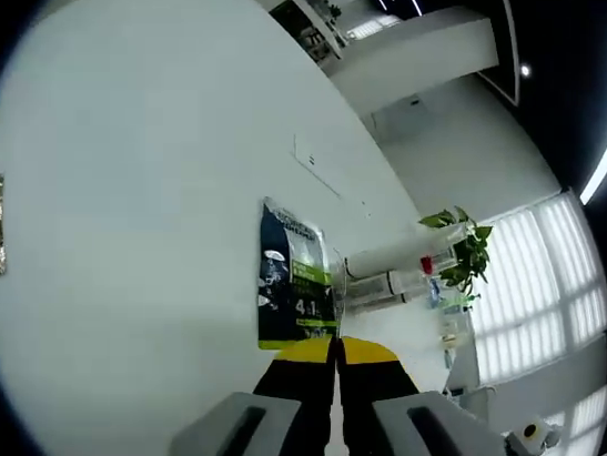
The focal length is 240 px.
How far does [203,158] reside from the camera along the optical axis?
0.652 ft

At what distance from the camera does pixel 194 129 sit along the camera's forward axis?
7.78 inches

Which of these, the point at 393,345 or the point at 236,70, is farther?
the point at 393,345

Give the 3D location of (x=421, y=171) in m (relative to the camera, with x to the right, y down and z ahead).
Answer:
(1.419, -0.698, 2.538)

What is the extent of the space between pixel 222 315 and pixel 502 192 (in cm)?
277.8

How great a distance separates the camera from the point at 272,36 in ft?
1.480

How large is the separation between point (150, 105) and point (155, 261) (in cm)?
13.9

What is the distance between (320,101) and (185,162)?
473mm

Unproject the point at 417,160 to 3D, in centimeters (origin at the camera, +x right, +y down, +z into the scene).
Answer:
(141.8, -86.1, 260.5)

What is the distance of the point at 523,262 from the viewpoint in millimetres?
1499

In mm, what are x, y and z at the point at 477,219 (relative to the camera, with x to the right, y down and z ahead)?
(1802, -93, 1947)

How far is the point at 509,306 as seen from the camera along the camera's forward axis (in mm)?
1458

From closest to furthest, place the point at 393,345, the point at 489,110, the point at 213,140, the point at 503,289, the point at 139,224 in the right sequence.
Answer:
the point at 139,224, the point at 213,140, the point at 393,345, the point at 503,289, the point at 489,110

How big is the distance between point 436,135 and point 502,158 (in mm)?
932

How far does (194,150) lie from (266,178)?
97 mm

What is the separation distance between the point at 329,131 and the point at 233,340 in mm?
479

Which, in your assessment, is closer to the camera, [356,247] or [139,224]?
[139,224]

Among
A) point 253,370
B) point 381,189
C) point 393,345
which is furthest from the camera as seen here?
point 381,189

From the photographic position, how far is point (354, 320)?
31.8 cm

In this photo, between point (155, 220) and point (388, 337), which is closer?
point (155, 220)

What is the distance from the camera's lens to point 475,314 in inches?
65.52

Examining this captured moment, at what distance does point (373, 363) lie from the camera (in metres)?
0.078

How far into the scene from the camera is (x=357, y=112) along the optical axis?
267.3 centimetres
